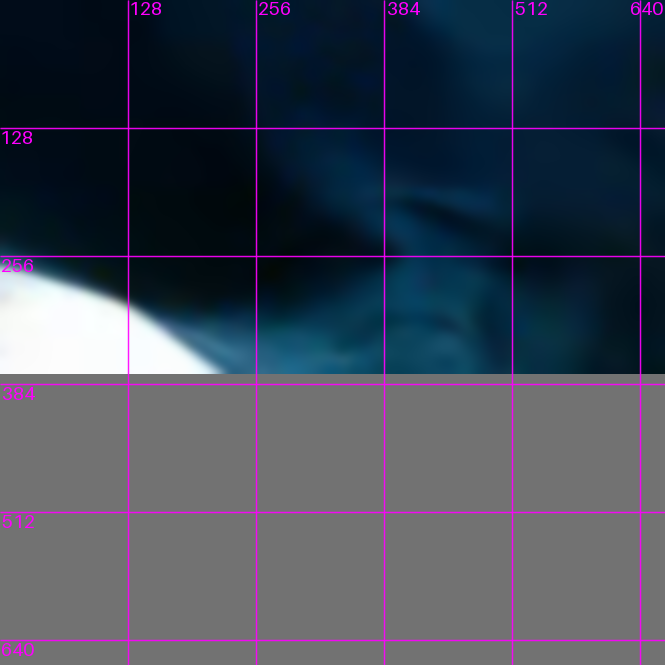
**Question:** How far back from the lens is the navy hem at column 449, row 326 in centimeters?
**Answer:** 10.6

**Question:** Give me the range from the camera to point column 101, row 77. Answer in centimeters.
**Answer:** 11.4

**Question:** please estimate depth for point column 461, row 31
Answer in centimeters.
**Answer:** 8.3

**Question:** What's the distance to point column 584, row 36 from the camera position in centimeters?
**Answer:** 7.7

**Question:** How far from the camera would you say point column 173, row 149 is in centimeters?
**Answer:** 11.5

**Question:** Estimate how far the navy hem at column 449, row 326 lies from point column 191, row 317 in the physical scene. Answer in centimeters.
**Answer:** 4.9

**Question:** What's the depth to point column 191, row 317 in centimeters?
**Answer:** 13.3

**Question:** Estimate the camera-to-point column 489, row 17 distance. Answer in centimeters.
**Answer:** 8.1

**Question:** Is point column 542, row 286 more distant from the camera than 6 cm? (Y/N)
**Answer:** Y

